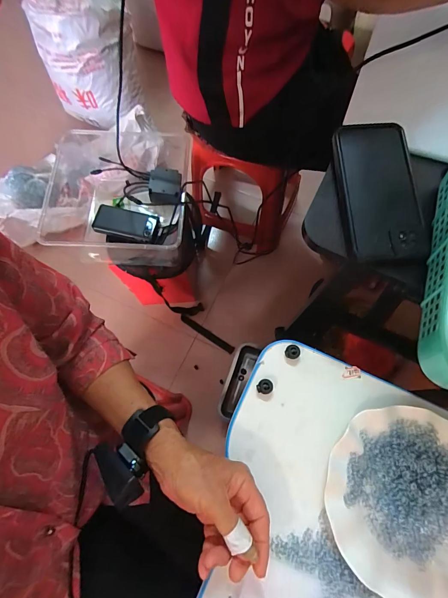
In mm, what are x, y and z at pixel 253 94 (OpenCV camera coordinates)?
(56, -392, 591)

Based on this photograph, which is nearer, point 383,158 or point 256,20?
point 383,158

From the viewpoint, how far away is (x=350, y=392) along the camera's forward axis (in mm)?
379

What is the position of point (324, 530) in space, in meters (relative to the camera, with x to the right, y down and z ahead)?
(0.109, 0.250, 0.334)

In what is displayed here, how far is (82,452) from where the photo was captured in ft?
1.295

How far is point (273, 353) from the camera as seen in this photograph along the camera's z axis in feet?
1.288

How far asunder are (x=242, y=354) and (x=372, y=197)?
700 mm

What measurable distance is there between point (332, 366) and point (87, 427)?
333mm

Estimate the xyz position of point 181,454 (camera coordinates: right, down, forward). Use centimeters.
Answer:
(-4.3, 15.7, 31.2)

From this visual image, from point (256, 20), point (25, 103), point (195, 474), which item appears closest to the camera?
point (195, 474)

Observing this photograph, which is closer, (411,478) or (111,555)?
(411,478)

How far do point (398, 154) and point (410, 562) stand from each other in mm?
431

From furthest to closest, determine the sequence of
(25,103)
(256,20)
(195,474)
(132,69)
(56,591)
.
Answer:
(25,103), (132,69), (256,20), (56,591), (195,474)

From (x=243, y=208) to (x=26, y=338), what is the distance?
1081mm

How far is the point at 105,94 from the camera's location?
1135 mm

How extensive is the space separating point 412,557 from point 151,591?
1.117ft

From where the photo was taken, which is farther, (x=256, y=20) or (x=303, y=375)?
(x=256, y=20)

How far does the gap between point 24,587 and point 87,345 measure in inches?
9.99

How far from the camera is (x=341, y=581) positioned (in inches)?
12.37

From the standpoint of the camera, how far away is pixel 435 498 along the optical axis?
321 millimetres

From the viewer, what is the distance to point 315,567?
322 mm

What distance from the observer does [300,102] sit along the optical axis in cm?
58.1

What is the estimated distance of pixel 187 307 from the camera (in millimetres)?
1084
